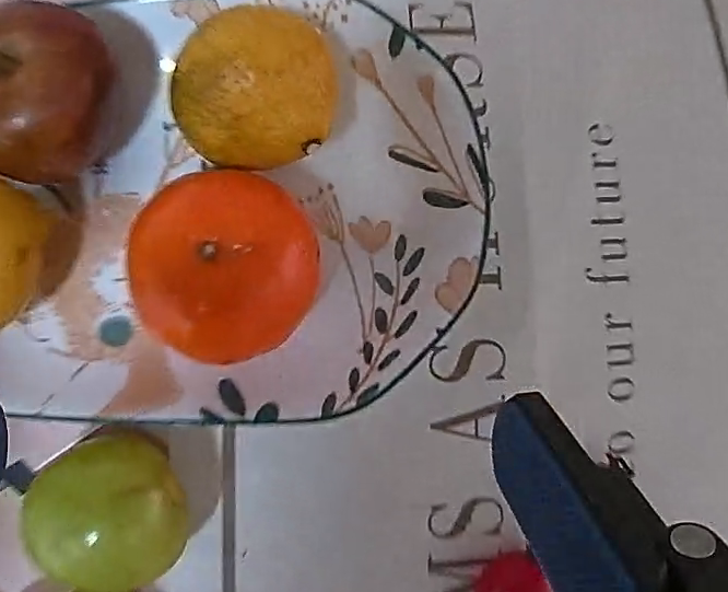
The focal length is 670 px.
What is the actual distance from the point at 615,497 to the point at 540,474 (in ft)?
0.050

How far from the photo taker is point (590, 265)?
259 millimetres

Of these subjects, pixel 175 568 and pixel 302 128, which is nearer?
pixel 302 128

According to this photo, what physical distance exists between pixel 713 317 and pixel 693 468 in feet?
0.204

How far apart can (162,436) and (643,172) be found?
0.219m

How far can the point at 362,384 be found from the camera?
22.4 centimetres

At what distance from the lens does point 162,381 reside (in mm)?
228

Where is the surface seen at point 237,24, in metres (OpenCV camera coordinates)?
(-0.038, -0.085, 0.198)

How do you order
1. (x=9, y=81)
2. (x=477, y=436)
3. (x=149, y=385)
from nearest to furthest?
(x=9, y=81) < (x=149, y=385) < (x=477, y=436)

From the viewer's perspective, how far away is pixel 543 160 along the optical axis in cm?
26.2

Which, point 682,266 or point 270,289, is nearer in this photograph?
point 270,289

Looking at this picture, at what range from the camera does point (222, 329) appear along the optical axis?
0.200 meters

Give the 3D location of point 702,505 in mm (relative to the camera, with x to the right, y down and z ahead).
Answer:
(145, 90, 251)

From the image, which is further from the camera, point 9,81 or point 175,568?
point 175,568

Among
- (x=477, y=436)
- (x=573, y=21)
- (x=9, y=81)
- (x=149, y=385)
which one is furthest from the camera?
(x=573, y=21)

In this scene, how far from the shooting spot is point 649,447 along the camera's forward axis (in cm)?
25.3

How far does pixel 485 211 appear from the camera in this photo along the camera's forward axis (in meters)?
0.228

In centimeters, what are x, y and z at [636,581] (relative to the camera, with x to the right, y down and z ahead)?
(3.5, 3.5, 7.4)

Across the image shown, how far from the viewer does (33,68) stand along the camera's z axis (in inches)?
7.48

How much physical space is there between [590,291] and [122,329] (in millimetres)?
180

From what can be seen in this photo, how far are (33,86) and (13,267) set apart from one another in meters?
0.061

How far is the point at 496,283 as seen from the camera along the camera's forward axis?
0.839ft

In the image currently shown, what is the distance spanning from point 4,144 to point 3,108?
0.040ft
